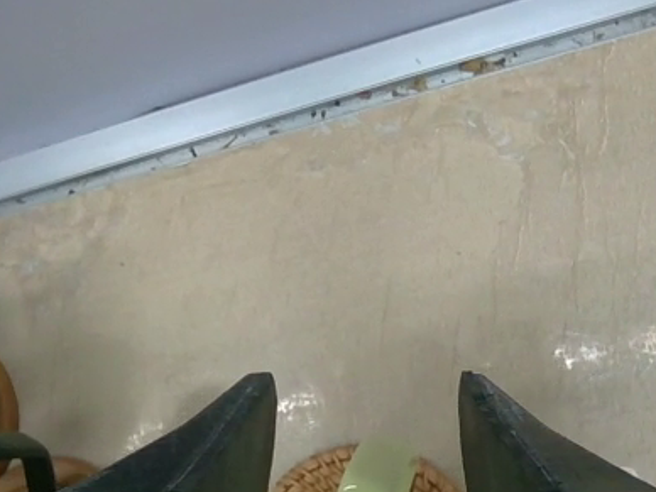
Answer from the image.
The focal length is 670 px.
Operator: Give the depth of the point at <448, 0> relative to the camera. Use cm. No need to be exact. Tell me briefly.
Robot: The point at <448, 0> is at a depth of 31 cm.
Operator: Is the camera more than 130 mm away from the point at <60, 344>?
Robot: Yes
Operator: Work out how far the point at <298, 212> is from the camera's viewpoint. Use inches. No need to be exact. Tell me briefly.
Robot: The distance from the camera to the point at <298, 212> is 12 in.
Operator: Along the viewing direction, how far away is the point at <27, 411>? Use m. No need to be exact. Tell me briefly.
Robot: Looking through the camera, the point at <27, 411> is about 0.33 m away.
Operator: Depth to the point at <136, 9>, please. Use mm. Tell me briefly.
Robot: In this image, the depth of the point at <136, 9> is roughly 279 mm.
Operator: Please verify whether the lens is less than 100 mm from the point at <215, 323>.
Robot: No
